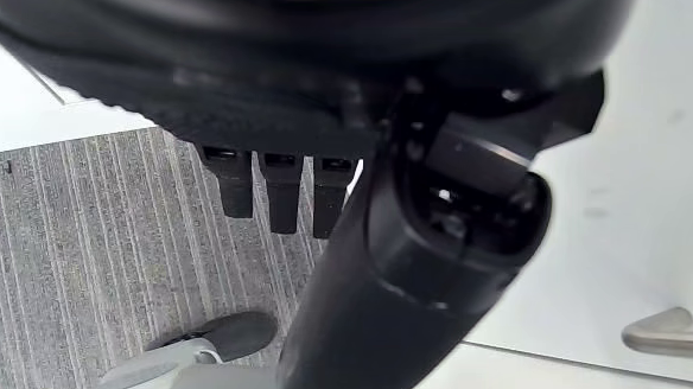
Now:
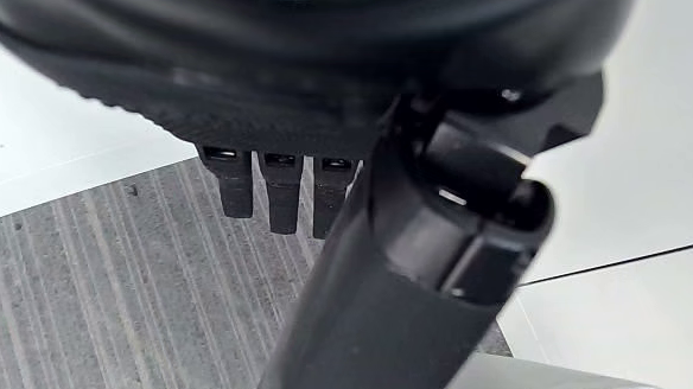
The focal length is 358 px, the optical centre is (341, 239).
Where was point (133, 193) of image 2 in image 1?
[7, 171]
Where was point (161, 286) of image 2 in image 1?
[25, 278]
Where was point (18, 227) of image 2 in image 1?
out of view
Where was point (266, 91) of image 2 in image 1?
on the gripper
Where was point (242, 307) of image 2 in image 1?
[114, 312]
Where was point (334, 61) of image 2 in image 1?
on the gripper
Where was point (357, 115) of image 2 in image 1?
on the gripper
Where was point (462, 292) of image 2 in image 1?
on the gripper
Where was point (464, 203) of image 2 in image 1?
on the gripper
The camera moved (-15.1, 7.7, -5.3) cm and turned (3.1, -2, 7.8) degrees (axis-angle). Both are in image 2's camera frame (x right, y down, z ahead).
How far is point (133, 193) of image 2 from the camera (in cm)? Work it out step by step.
In image 1: (7, 171)
Lens distortion: small
With the camera's turn undone = (7, 171) rotated by (-3.1, 2, -7.8) degrees = (27, 236)
Disparity in x = 27 − 133 = -106 px
Pixels from centre = 27 − 341 = -314 px
Depth = (focal length × move right − pixels from centre × move ahead) ÷ disparity = (358 × (-15.1) − (-314) × (-5.3)) ÷ (-106) = (-5405.8 − 1664.2) ÷ (-106) = -7070 ÷ (-106) = 66.7 cm
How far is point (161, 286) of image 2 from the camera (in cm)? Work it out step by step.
In image 1: (25, 278)
Lens distortion: small
With the camera's turn undone = (25, 278) rotated by (-3.1, 2, -7.8) degrees = (53, 337)
Disparity in x = 53 − 161 = -108 px
Pixels from centre = 53 − 341 = -288 px
Depth = (focal length × move right − pixels from centre × move ahead) ÷ disparity = (358 × (-15.1) − (-288) × (-5.3)) ÷ (-108) = (-5405.8 − 1526.4) ÷ (-108) = -6932.2 ÷ (-108) = 64.2 cm
